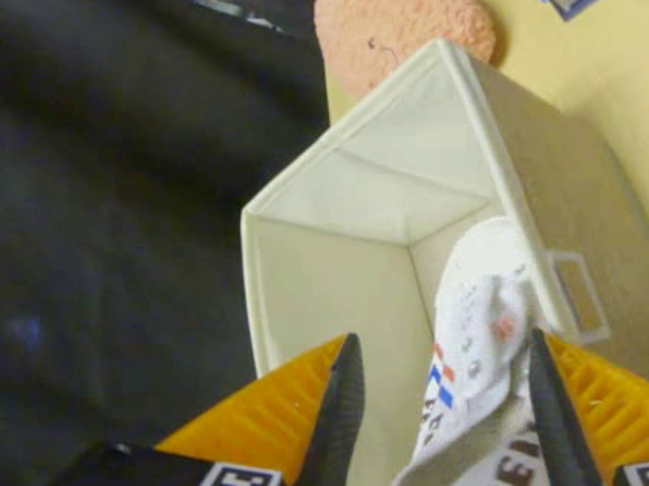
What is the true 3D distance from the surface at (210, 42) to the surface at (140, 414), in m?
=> roughly 0.553 m
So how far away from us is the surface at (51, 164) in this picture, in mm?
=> roughly 491 mm
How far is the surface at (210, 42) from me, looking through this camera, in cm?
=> roughly 64.9 cm
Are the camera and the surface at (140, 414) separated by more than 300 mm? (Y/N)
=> Y
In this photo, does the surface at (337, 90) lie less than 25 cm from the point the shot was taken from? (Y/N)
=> N
